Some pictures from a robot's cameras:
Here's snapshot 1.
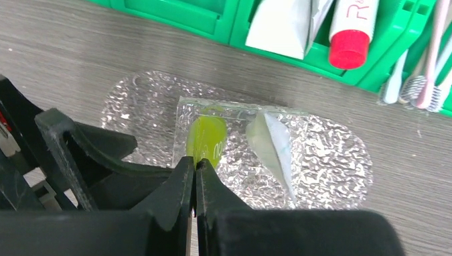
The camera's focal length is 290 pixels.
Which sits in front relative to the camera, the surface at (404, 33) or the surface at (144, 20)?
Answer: surface at (404, 33)
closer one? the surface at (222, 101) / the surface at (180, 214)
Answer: surface at (180, 214)
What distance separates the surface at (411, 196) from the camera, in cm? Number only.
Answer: 30.8
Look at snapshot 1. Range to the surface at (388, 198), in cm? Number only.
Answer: 31.0
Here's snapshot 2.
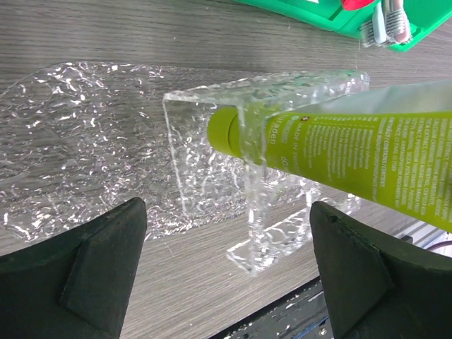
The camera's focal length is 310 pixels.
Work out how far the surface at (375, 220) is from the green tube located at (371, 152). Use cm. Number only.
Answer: 35.9
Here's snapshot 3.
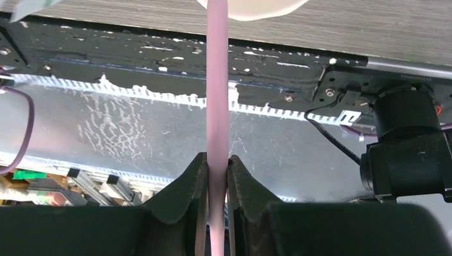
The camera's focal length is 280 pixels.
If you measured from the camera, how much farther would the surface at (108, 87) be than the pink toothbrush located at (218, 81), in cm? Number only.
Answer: 31.3
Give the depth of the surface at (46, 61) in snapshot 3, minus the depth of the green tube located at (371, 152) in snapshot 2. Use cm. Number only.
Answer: 27.8
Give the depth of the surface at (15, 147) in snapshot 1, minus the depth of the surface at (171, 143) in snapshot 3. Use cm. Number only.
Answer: -42.9
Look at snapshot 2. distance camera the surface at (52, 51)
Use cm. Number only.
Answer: 16.0
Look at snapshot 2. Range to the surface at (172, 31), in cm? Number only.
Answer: 19.4
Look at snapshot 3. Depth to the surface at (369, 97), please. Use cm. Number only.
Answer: 35.2
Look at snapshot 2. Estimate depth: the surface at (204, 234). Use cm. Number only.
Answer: 24.6
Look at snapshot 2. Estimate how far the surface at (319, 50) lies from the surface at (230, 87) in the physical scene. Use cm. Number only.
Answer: 11.3
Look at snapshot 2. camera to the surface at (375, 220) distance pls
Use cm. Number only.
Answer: 42.3
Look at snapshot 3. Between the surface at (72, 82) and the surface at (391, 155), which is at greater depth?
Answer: surface at (72, 82)
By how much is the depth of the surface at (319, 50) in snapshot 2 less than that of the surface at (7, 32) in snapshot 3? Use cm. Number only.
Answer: 8.0
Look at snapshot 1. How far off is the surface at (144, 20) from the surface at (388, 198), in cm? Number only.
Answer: 31.4
